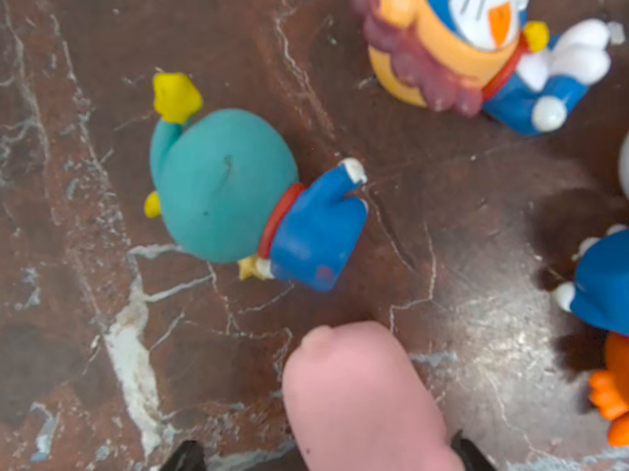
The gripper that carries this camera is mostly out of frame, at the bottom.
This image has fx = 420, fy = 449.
[INFO] planar end effector move to the pink pig at (363, 417): Right by 1 cm, up by 2 cm.
[INFO] the pink pig at (363, 417) depth (from camera): 8 cm.
